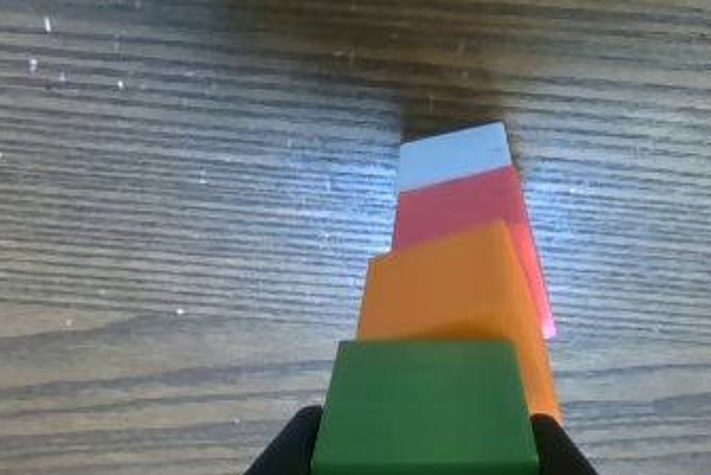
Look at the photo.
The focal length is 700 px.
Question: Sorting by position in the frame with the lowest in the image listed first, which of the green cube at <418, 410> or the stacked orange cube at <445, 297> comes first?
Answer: the green cube

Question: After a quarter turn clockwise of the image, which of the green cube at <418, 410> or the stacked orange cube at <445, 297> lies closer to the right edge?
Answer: the stacked orange cube

